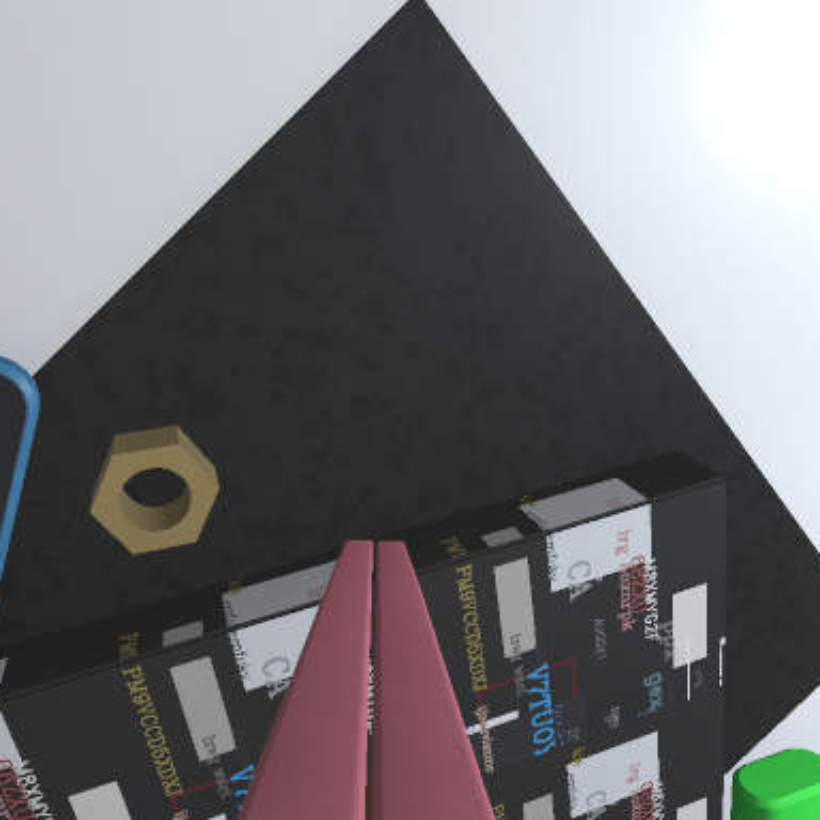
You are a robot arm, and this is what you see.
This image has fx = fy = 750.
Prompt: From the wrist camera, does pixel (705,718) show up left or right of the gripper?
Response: Hmm, right.

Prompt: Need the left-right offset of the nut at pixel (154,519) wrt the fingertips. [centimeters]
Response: 5.4 cm left.

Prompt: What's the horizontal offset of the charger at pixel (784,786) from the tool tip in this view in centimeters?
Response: About 15.0 cm right, I think.

